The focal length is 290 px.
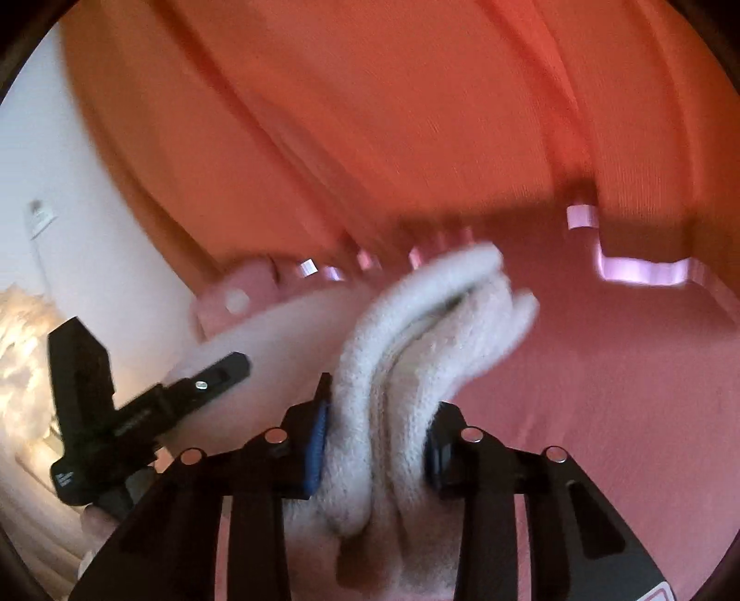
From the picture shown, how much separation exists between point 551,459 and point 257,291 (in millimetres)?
457

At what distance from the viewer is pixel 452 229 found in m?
0.326

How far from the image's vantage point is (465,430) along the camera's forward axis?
78 millimetres

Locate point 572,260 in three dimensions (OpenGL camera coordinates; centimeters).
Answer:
(22.5, 5.6, -25.4)

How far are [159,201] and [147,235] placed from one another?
0.566 ft

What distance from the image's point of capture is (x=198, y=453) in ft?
0.220

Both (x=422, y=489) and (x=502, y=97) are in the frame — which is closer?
(x=422, y=489)

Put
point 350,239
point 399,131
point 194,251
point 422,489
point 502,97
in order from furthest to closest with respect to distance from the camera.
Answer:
point 194,251 → point 350,239 → point 399,131 → point 502,97 → point 422,489

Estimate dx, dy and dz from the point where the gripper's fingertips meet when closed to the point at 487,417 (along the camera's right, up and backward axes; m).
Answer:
(0.093, -0.048, -0.075)

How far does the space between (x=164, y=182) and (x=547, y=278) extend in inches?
24.39

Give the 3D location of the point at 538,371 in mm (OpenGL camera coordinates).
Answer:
(140, -50, -204)

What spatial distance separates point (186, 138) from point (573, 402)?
1.876 feet

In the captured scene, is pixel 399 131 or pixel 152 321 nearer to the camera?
pixel 399 131

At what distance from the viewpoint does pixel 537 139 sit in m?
0.197

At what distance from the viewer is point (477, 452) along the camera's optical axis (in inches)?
2.70

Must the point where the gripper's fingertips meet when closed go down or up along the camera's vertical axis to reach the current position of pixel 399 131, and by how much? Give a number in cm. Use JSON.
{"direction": "up", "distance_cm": 21.9}

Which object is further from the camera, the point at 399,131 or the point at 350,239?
the point at 350,239

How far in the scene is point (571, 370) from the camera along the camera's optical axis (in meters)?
0.189

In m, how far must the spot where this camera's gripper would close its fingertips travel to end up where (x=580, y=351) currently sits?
0.192

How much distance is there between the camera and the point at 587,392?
0.170 m

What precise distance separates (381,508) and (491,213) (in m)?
0.302

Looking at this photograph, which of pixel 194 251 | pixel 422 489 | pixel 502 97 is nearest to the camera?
pixel 422 489

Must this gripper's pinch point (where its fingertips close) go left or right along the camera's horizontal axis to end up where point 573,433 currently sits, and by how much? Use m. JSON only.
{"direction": "right", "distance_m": 0.150}

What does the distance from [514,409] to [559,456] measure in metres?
0.149

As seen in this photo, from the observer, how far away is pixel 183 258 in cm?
55.7

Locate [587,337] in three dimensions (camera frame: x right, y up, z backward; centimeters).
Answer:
(19.4, -2.3, -19.9)

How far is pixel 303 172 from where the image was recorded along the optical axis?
321 mm
